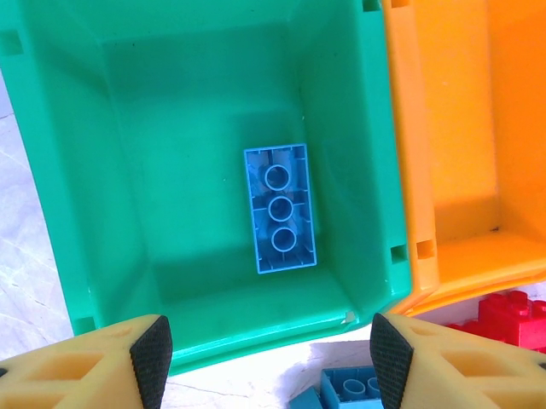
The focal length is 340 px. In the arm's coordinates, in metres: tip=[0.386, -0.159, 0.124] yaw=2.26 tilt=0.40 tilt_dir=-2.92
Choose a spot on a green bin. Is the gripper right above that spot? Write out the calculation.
Green bin: pixel (52, 170)
Where the gripper would land: (236, 250)
Offset right in the picture: about -0.063 m
Offset up in the picture: about 0.045 m
Picture right, in the arm's axes = (cos(yaw), sin(yaw)) = (cos(2.26), sin(2.26)) = (-0.636, 0.772)
Picture up, in the arm's axes = (-sin(yaw), cos(yaw)) = (-0.772, -0.636)
Move = offset right * picture right + offset up * picture up = -0.063 * (-0.636, 0.772) + 0.045 * (-0.772, -0.636) = (0.005, -0.077) m
Target = tip + move = (0.386, -0.159) + (0.005, -0.077) = (0.391, -0.236) m
Length of the move = sqrt(0.005^2 + (-0.077)^2) = 0.077 m
Lined up (within 0.02 m)? 0.077 >= 0.02, so no
